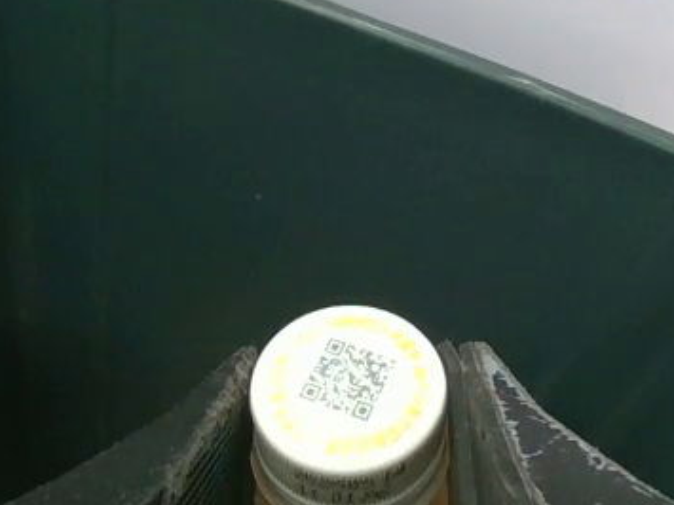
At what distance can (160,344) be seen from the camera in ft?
1.25

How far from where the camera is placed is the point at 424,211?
1.025ft

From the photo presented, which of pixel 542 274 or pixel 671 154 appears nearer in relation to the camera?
pixel 671 154

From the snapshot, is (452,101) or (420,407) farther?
(452,101)

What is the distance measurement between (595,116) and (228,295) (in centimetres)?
17.1

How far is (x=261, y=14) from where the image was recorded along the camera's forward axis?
0.28 metres

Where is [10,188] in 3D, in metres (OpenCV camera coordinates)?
(-0.133, -0.026, 0.345)

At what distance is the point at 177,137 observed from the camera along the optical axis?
1.040 feet

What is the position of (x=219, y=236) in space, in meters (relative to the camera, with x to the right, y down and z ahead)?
(-0.047, -0.007, 0.341)

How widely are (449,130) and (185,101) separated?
0.10m

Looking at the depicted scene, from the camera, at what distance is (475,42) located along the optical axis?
1.042ft

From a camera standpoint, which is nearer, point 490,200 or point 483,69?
point 483,69

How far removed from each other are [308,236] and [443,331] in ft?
0.23

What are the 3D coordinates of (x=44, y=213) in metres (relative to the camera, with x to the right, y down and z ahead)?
(-0.121, -0.017, 0.352)

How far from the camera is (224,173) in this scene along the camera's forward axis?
1.058 ft

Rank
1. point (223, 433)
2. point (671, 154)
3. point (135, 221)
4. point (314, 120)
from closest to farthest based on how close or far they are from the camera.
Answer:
1. point (223, 433)
2. point (671, 154)
3. point (314, 120)
4. point (135, 221)

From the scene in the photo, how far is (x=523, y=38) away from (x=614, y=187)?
7.2cm

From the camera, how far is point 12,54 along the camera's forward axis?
30.9 cm

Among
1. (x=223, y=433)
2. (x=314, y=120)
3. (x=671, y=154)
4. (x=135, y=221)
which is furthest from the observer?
(x=135, y=221)

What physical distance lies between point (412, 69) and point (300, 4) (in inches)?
1.73

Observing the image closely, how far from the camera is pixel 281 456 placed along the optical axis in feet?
0.37

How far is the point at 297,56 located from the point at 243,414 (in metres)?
0.19

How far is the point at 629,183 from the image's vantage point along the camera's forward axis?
0.937ft
